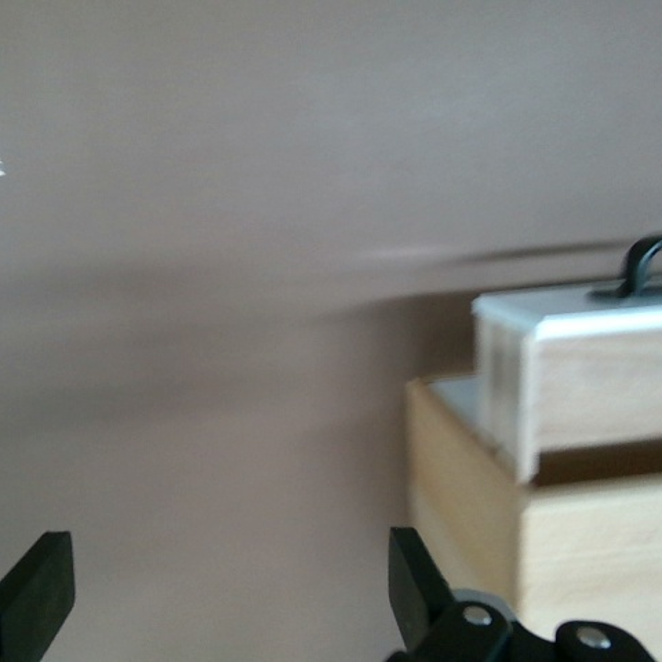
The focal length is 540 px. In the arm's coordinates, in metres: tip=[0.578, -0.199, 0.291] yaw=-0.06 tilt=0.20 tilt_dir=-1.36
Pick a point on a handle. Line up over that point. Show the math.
Handle: pixel (644, 248)
Spot straight below the gripper: (235, 312)
Gap right in the picture ≈ 0.259 m
Gap up in the picture ≈ 0.062 m
Picture right, in the arm's axes = (cos(yaw), sin(yaw)) = (cos(-0.06), sin(-0.06)) = (0.998, -0.060)
Picture up, in the arm's axes = (-sin(yaw), cos(yaw)) = (0.060, 0.998)
Move = gap right × picture right + gap up × picture up = 0.259 × (0.998, -0.060) + 0.062 × (0.060, 0.998) = (0.262, 0.046) m
New position = tip + move = (0.578, -0.199) + (0.262, 0.046) = (0.840, -0.153) m
Length of the move = √(0.262² + 0.046²) = 0.266 m
Lined up already (within 0.02 m)? 0.266 ≥ 0.02, so no
